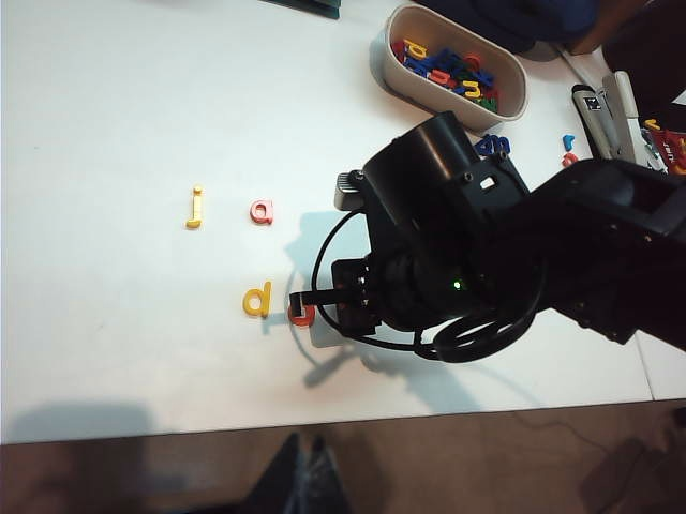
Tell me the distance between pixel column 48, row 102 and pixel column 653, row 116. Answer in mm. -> 801 millimeters
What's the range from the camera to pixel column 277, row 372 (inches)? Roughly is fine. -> 17 inches
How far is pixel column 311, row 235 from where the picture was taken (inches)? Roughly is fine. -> 19 inches
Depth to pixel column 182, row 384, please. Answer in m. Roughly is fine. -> 0.39 meters
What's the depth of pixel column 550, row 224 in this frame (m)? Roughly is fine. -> 0.20 meters
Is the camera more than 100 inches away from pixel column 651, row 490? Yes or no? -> no
